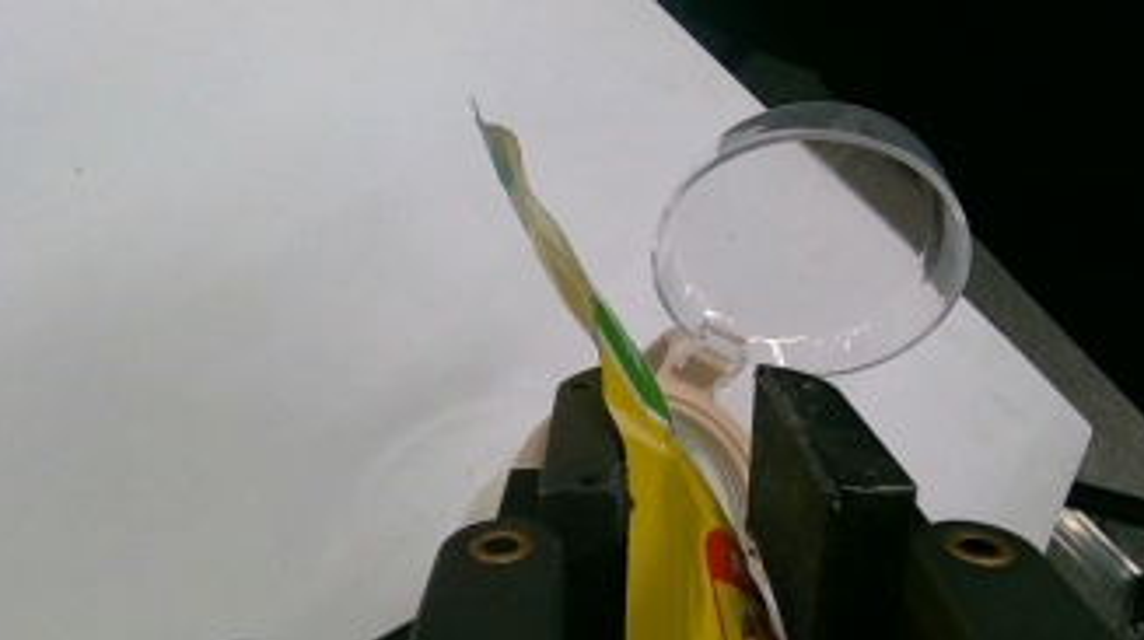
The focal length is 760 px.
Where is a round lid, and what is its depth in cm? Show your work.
Position in the image: (813, 236)
Endpoints: (659, 237), (970, 237)
Size in the image = 970 − 659 = 311 px
Real size ≈ 7.5 cm
Depth = focal length × real size ÷ size in the image = 760 × 7.5 ÷ 311 = 18.3 cm
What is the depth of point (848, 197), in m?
0.189
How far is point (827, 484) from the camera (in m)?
0.080
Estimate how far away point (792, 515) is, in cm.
8.9
